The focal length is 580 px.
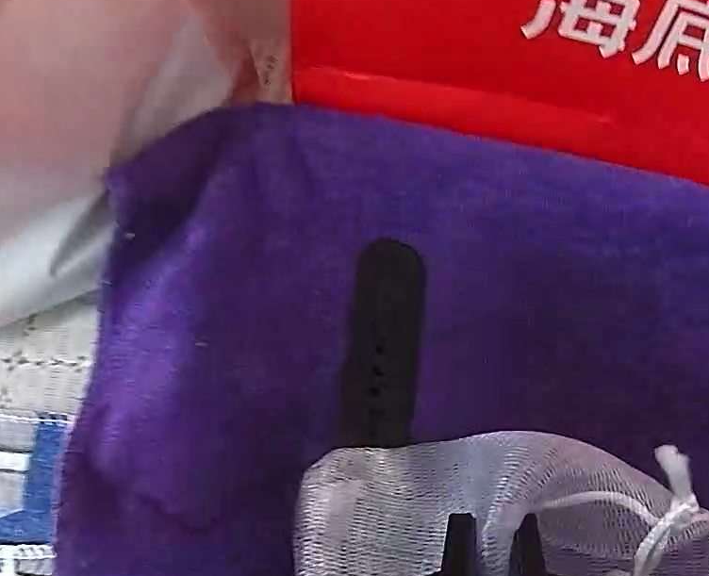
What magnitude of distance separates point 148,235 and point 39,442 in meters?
0.07

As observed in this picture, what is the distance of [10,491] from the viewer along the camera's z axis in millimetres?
148

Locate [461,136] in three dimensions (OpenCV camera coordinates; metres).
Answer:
(0.032, -0.049, 0.179)

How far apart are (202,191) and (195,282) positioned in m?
0.03

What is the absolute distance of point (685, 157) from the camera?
0.17 meters

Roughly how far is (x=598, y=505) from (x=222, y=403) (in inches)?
3.68

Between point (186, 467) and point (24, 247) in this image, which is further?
point (24, 247)

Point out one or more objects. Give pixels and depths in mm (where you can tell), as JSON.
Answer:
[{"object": "black strap", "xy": [383, 343], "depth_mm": 171}, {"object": "white mesh pouch", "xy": [383, 513]}, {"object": "purple towel", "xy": [591, 334], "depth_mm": 177}]

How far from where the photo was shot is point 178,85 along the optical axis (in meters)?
0.16

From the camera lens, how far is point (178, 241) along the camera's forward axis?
0.15m

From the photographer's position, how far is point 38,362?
0.557 ft

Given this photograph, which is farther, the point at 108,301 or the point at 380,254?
the point at 380,254

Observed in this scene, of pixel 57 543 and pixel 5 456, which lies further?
pixel 5 456

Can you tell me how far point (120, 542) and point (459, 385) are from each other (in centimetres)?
10.5

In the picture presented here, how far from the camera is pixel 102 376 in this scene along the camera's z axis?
0.453ft

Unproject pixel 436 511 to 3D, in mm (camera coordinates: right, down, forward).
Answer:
(19, 53, 130)

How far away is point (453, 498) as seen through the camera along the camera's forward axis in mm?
131

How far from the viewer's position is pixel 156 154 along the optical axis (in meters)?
0.16
